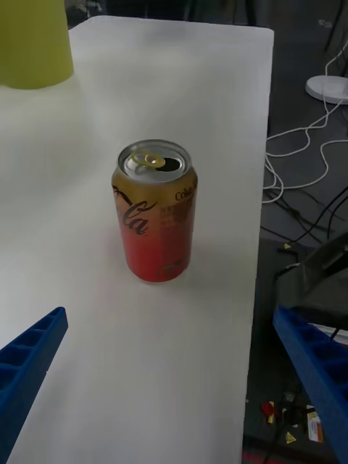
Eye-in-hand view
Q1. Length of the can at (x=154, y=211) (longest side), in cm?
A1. About 13.0 centimetres.

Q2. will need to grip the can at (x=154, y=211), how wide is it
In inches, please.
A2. Probably around 2.4 inches.

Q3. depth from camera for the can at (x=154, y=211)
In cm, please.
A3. Around 20.2 centimetres.

